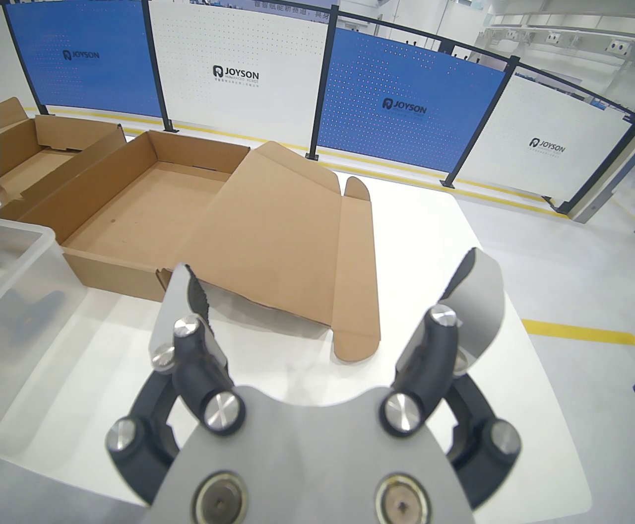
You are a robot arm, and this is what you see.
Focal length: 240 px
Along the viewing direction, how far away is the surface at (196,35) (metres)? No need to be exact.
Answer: 1.82 metres.
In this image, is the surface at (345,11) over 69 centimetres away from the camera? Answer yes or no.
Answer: yes
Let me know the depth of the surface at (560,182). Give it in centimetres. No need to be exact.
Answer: I'd say 238 centimetres.
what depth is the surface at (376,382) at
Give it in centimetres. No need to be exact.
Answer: It's about 27 centimetres away.
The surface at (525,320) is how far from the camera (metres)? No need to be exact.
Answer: The depth is 1.42 metres.
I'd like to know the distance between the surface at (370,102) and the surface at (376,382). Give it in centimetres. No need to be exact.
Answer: I get 238 centimetres.
